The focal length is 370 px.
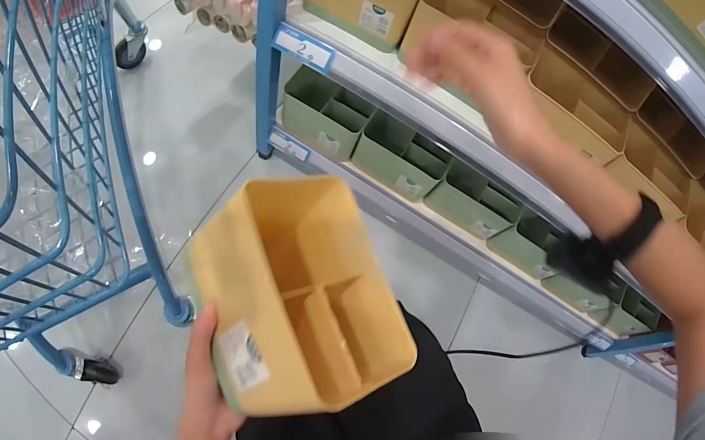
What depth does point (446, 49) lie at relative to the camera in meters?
0.254

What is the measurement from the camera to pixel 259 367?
0.235 metres

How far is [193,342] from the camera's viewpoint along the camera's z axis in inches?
10.33

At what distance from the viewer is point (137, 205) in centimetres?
48.1

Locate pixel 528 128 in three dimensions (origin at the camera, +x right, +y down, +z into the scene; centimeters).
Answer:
(12.4, -6.4, 23.6)

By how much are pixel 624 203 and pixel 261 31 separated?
0.491 meters

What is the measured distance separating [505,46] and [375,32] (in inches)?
10.10

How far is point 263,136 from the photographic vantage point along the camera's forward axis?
73.9cm

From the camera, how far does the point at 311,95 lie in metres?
0.661

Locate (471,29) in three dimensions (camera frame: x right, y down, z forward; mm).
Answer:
(96, -154, 262)

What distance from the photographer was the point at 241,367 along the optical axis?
0.817ft

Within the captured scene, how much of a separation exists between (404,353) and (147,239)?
0.419 m

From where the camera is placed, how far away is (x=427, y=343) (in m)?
0.425

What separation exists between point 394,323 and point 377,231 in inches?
22.01

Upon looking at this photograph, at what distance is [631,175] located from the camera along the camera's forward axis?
38.0 centimetres

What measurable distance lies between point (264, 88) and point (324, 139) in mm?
152

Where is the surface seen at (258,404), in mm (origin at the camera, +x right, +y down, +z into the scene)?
(-68, 133, 238)
